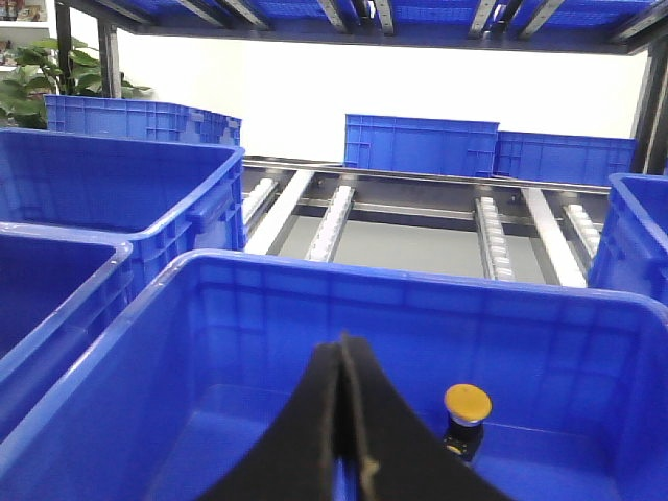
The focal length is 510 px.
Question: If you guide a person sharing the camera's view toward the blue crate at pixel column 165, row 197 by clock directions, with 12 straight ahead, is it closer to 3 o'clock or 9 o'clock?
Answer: 9 o'clock

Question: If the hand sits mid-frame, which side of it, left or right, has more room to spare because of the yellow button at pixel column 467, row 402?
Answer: left

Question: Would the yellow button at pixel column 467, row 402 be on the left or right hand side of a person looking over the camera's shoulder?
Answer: right

